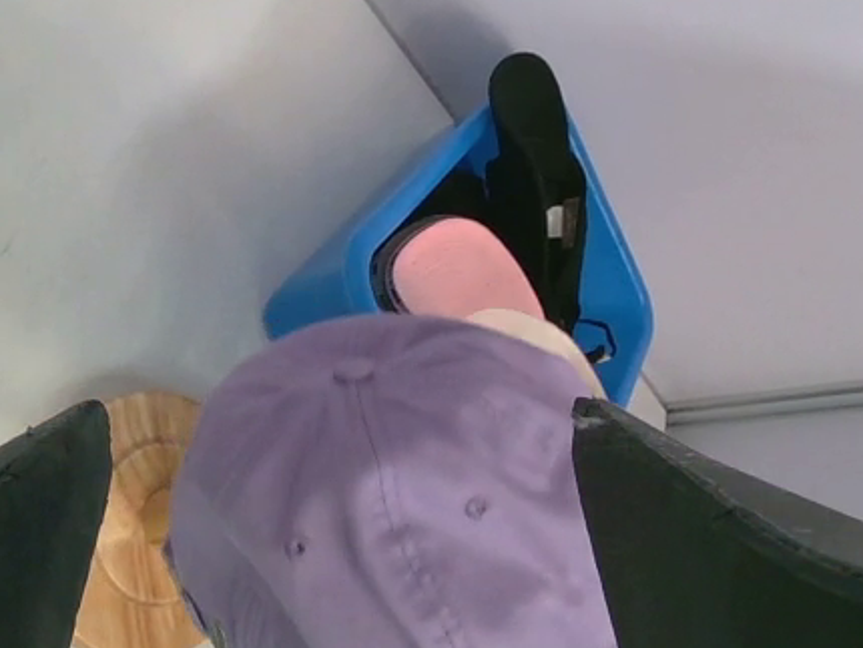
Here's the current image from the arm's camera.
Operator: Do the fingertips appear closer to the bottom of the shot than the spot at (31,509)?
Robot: no
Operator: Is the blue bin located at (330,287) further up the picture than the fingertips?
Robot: yes
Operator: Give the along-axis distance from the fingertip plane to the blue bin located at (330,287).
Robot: 253 mm
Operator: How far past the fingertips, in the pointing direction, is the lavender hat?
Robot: 16 mm
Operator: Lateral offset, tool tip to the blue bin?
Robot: left 10 mm
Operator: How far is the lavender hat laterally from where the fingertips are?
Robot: right 12 mm
